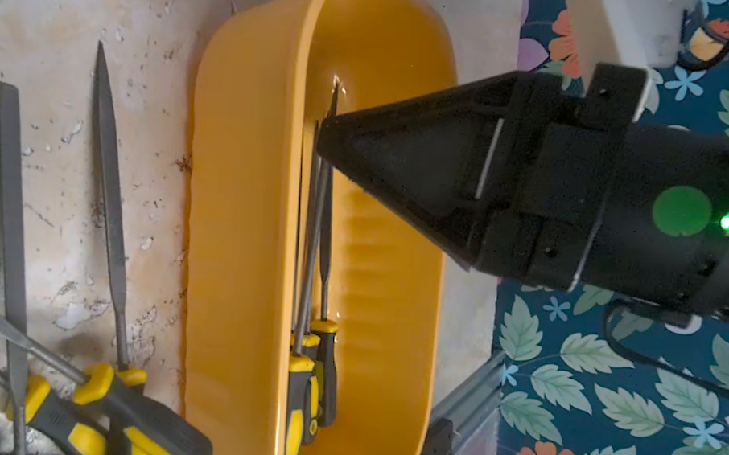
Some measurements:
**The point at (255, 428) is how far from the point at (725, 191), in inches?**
Roughly 6.6 inches.

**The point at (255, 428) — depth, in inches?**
Roughly 8.0 inches.

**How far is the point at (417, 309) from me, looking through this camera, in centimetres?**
Roughly 33.8 centimetres.

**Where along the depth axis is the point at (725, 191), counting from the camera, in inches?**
Roughly 7.5 inches.

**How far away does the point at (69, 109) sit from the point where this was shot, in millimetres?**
Roughly 179 millimetres.

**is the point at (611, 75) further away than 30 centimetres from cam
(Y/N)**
N.

